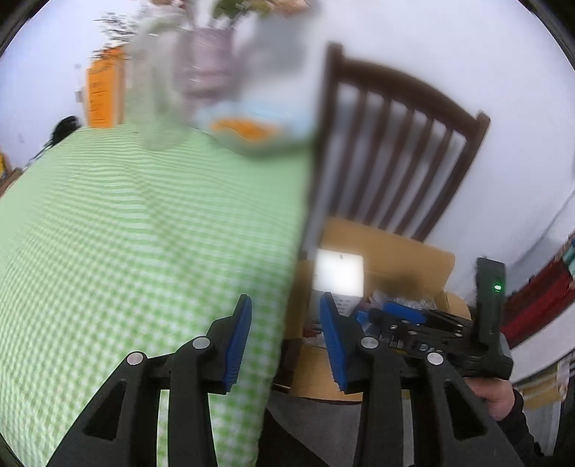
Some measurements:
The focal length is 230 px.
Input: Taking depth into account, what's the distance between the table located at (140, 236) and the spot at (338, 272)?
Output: Roughly 27.0 cm
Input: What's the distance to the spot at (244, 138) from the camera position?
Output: Roughly 30.5 cm
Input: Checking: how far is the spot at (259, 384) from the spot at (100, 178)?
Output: Roughly 41.5 cm
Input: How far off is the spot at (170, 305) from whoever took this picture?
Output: Roughly 18.8 cm
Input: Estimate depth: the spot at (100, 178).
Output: Roughly 30.0 cm
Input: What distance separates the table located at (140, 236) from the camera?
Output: Roughly 23.5 cm
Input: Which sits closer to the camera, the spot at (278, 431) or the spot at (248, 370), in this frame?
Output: The spot at (248, 370)
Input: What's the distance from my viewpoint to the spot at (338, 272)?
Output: Roughly 31.7 cm
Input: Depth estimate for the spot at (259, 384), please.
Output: Roughly 15.5 cm
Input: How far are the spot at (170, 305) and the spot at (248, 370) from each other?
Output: Roughly 9.5 cm
